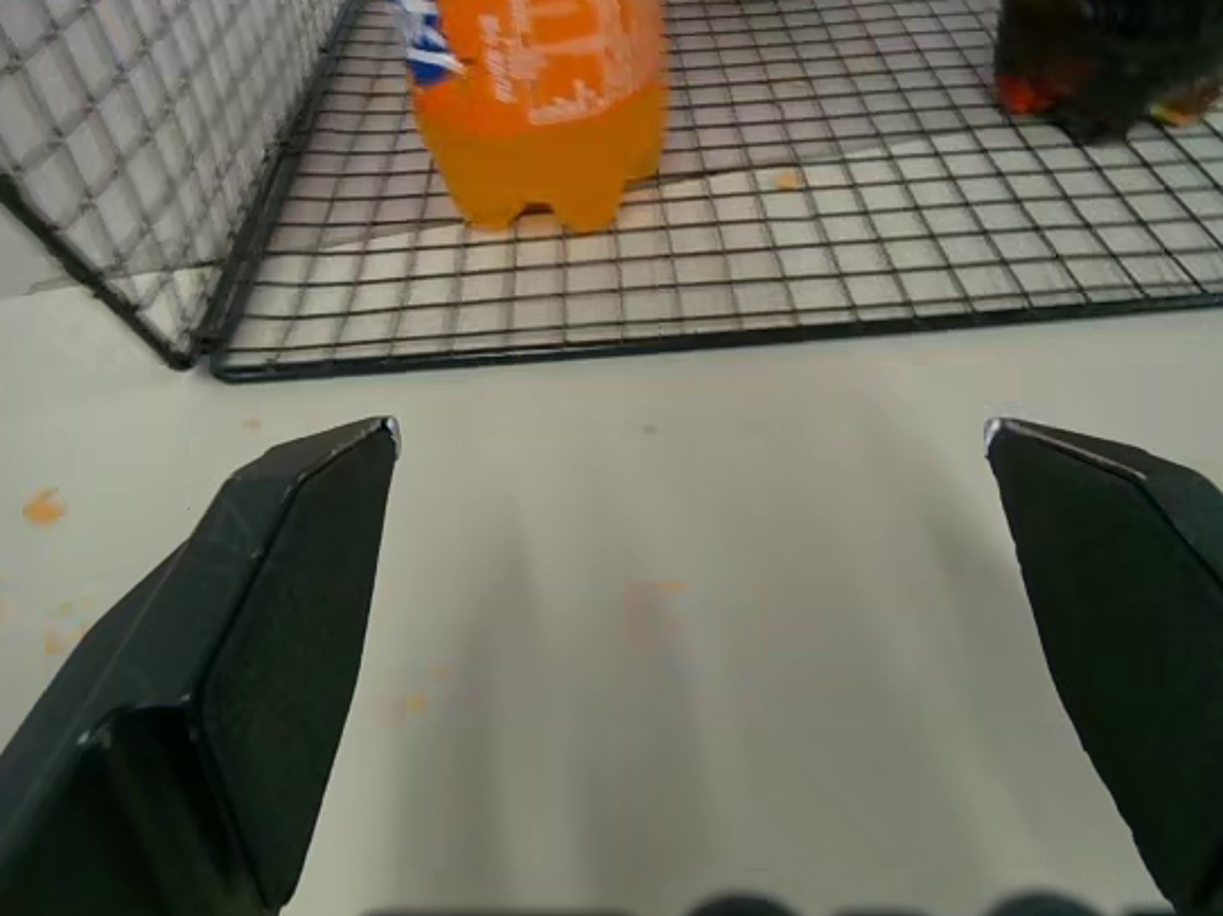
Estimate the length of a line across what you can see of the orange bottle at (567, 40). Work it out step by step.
Physical span ≈ 5.5 cm
Opposite edges: (406, 49), (663, 36)
Apparent span = √((663 - 406)² + (49 - 36)²) = 257 px
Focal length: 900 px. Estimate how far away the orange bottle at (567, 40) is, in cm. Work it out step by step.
Depth = focal length · physical span / apparent span = 900 · 5.5 / 257 = 19.3 cm
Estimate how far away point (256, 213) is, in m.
0.238
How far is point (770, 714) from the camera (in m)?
0.136
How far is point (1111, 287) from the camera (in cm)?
19.2
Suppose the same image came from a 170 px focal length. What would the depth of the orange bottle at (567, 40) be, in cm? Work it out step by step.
Depth = focal length · physical span / apparent span = 170 · 5.5 / 257 = 3.6 cm
